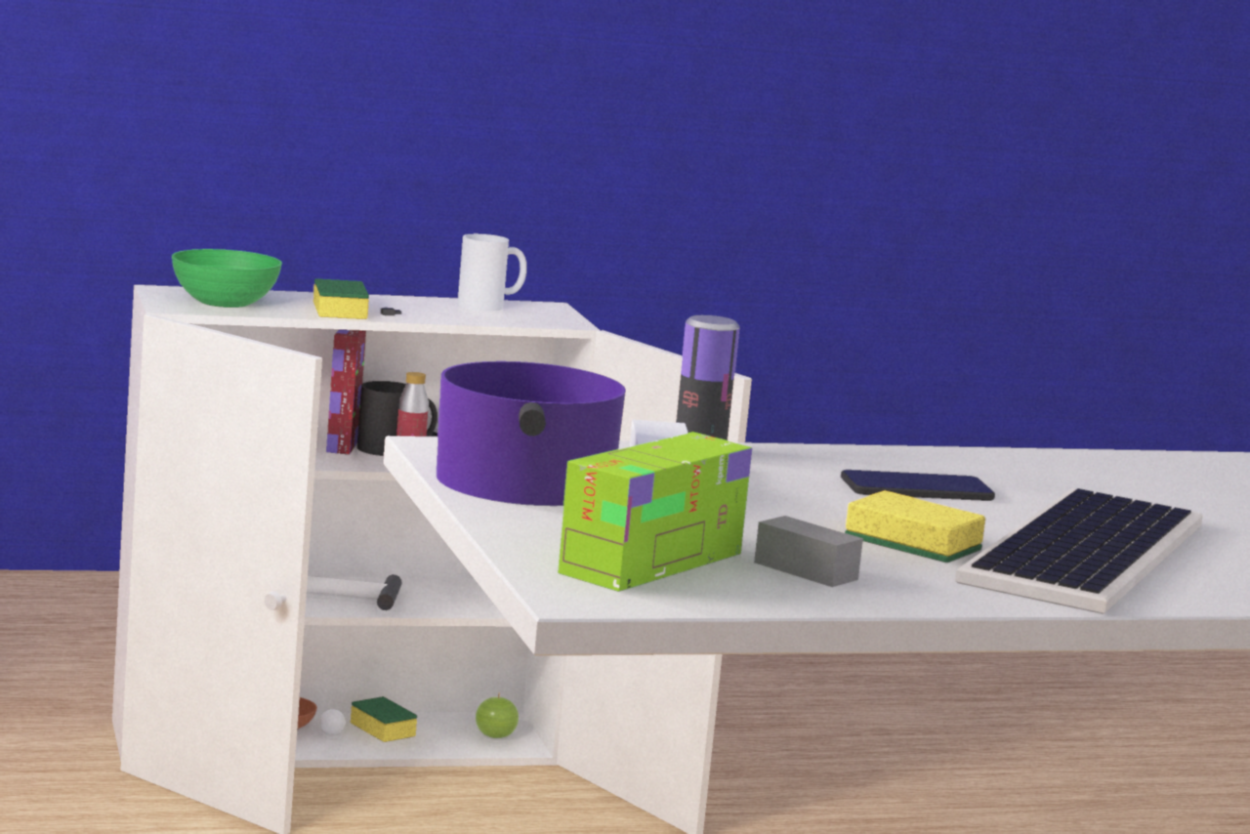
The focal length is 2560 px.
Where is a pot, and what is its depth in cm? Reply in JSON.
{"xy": [496, 440], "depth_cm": 227.3}
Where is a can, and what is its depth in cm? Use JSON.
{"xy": [708, 375], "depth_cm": 249.7}
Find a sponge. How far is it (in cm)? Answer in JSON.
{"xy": [915, 526], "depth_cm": 223.7}
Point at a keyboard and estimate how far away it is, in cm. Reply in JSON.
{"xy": [1081, 550], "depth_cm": 224.5}
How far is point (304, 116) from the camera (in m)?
4.76
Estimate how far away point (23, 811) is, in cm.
371.0
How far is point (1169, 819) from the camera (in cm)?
410.7
